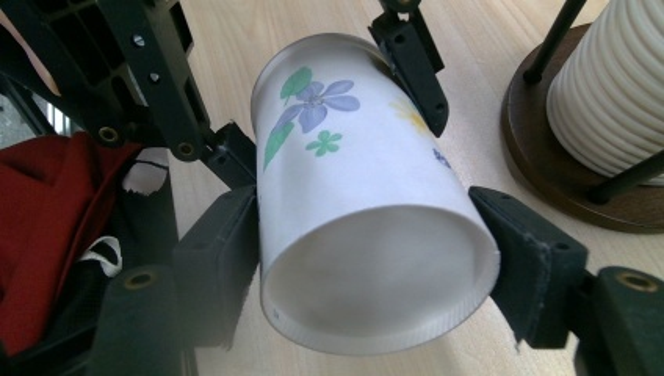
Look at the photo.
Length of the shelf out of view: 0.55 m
Measure the straight-line distance from the point at x=241, y=24 to the point at x=545, y=245. No need to be exact. Answer: ~23 cm.
How far away does the cup at x=368, y=227 sit from the point where this was shot? No need to be exact. Answer: ~7 cm.
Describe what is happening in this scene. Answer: Black gripper fingers surround a white paper cup decorated with flowers above a light wood-look surface. A stack of ribbed cream-coloured items stands in a dark holder with a round brown base on the right. Red fabric lies on the left side.
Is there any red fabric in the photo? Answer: Yes, on the left.
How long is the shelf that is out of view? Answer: 0.55 m
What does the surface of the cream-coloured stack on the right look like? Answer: It has a series of ridges running around it, one above another.
The cup at x=368, y=227 and the point at x=79, y=195: distance? No need to be exact. Answer: ~25 cm.
